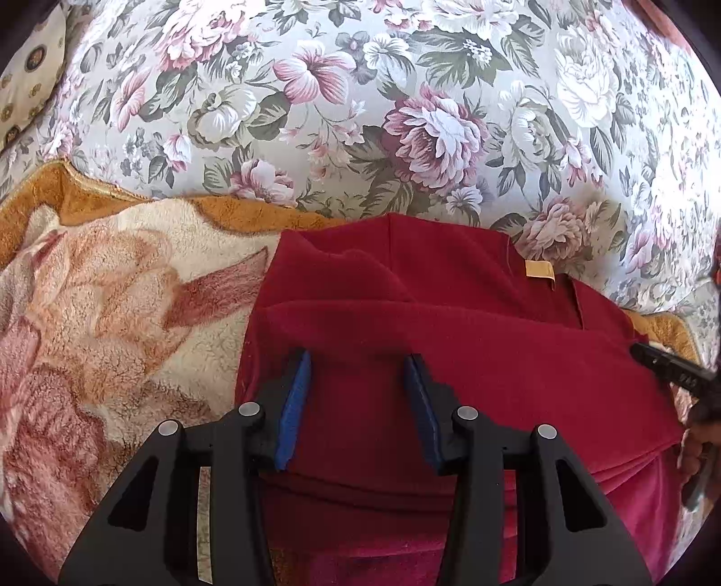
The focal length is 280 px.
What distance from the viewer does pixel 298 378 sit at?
0.310 ft

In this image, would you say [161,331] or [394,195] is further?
[394,195]

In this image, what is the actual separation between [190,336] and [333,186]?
0.154 m

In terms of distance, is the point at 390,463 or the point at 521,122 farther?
the point at 521,122

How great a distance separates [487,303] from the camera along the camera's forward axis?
0.180 m

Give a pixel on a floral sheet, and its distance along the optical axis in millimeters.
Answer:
(406, 113), 177 millimeters

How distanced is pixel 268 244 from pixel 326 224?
0.050 metres

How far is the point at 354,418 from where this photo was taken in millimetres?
103

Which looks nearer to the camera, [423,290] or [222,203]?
[423,290]

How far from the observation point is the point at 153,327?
120 millimetres

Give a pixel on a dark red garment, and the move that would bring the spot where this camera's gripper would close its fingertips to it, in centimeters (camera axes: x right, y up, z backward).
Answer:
(451,325), offset (4.6, 2.0, 0.2)

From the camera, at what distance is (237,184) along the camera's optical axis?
0.689 ft

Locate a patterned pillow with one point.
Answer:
(27, 81)

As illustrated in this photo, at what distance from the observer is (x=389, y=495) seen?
85 millimetres

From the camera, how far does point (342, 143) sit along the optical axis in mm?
190

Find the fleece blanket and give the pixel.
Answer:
[113, 316]

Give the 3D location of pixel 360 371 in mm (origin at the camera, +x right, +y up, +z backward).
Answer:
(2, -32, -114)

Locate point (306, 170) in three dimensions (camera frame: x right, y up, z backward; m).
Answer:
(-0.040, 0.099, -0.203)

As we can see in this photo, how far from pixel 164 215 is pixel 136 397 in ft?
0.455

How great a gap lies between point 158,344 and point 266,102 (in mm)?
190

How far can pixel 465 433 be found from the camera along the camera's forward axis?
0.225 ft
